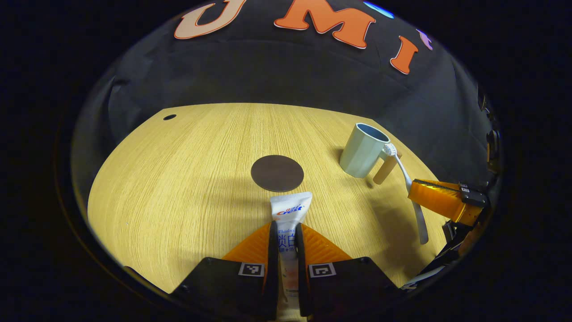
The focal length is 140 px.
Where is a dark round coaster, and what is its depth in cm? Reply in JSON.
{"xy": [277, 172], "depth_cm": 25.6}
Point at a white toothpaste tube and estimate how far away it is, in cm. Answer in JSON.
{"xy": [291, 205], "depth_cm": 15.8}
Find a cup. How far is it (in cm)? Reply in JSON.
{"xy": [368, 140], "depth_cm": 21.4}
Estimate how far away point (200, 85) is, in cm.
39.7
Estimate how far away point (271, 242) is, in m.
0.10
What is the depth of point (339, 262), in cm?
6.6
